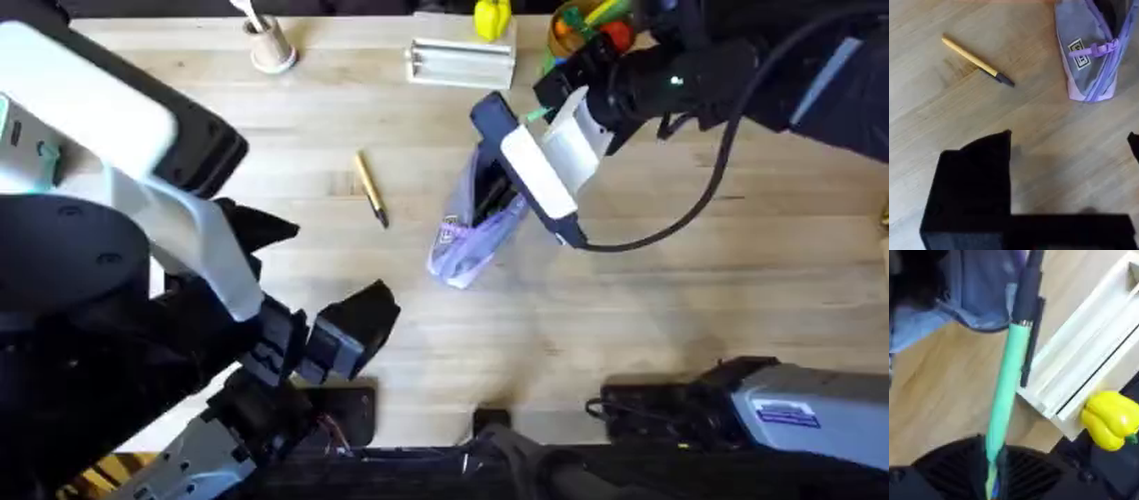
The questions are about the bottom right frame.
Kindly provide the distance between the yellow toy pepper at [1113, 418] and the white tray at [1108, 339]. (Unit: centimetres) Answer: 8.8 cm
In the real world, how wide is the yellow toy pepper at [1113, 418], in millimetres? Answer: 61 mm
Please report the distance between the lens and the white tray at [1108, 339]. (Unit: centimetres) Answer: 40.6 cm
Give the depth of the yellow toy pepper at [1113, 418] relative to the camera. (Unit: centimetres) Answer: 38.5 cm
